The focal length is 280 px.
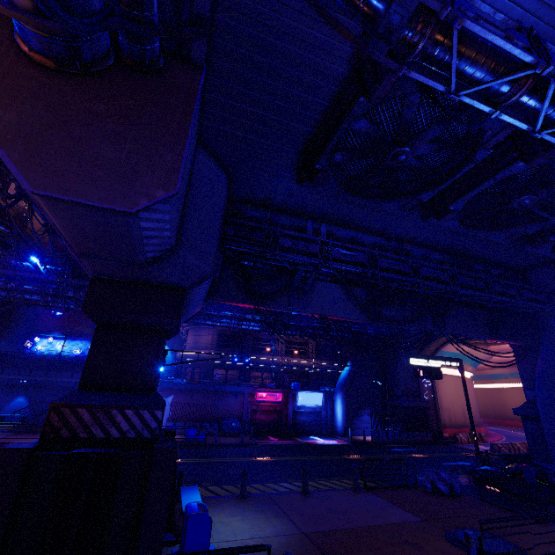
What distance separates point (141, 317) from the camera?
919cm

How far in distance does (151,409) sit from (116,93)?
27.5 feet

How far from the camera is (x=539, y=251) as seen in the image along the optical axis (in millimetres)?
14411

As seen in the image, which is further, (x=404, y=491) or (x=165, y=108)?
(x=404, y=491)

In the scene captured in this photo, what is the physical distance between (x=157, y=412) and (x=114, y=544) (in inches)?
114

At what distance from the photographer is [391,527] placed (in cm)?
998

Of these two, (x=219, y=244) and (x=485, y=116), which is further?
(x=219, y=244)

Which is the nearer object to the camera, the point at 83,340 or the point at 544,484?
the point at 544,484

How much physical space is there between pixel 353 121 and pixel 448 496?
668 inches

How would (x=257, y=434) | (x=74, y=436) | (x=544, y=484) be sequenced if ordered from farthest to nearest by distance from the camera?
(x=257, y=434) > (x=544, y=484) > (x=74, y=436)

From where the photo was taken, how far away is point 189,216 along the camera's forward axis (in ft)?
31.0

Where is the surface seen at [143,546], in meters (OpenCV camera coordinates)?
(-3.23, 6.49, 6.83)

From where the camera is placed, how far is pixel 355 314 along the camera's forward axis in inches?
650

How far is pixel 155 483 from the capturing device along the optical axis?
7.31 meters

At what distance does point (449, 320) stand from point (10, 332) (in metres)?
46.0

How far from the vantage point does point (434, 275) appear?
1434cm

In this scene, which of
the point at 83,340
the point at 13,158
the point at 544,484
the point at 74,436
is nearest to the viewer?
the point at 13,158

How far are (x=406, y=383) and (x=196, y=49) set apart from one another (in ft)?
122

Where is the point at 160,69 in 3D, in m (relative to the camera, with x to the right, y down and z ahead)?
(-2.98, -5.28, 7.12)

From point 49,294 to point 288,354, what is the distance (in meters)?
29.4

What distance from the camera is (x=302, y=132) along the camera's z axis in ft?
32.4

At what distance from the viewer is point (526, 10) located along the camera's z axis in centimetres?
656

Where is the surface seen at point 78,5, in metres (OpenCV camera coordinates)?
(-3.81, -5.21, 5.35)
